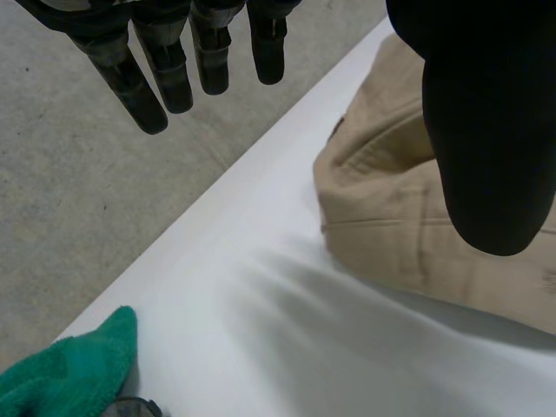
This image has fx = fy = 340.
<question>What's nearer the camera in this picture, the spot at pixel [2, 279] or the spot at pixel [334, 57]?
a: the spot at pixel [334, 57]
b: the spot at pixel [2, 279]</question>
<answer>b</answer>
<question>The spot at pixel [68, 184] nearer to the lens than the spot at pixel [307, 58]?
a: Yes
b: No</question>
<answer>a</answer>
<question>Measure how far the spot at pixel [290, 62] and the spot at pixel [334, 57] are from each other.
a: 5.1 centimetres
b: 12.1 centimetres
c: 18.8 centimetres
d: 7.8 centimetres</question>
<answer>b</answer>
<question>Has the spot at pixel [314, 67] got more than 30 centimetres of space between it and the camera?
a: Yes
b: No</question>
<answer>a</answer>
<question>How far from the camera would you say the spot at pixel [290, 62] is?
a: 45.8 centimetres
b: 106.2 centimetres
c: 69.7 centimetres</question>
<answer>c</answer>
